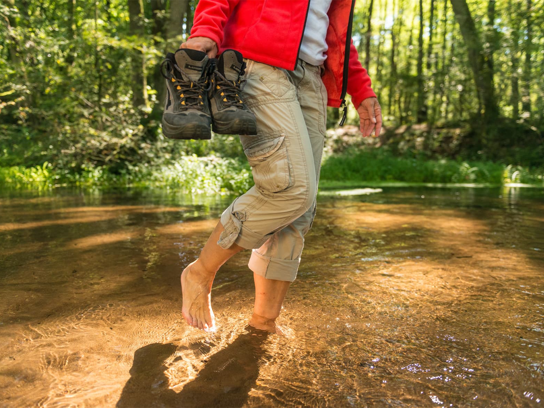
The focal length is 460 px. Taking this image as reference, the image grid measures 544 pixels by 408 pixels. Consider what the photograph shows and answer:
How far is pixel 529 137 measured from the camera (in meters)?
15.8

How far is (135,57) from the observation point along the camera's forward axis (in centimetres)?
1119

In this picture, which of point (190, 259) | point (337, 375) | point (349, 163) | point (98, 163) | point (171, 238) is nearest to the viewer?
point (337, 375)

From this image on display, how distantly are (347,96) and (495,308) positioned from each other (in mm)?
19678

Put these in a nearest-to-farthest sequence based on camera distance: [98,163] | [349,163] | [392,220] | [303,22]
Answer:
1. [303,22]
2. [392,220]
3. [98,163]
4. [349,163]

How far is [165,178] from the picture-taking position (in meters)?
9.96

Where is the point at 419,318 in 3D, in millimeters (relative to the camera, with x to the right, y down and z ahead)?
(678, 527, 2107)

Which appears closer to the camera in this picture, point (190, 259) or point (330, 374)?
point (330, 374)

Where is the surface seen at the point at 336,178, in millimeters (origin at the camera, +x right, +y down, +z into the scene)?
(1880, -756, 13335)

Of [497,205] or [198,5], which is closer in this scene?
[198,5]

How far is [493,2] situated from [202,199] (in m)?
16.1

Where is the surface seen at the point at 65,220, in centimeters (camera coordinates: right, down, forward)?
(-221, 17, 488)

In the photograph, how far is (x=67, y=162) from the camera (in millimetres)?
10683

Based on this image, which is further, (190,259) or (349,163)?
(349,163)

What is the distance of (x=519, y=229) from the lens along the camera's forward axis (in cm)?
457

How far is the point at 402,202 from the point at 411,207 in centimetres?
77

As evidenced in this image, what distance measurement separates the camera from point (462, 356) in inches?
66.9

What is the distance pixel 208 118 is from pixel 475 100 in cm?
1959

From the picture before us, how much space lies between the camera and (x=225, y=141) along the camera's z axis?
11663 millimetres

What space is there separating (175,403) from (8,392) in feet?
1.70

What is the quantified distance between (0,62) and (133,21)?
3235 millimetres

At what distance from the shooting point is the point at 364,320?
209 centimetres

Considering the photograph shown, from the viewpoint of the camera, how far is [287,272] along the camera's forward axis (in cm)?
201
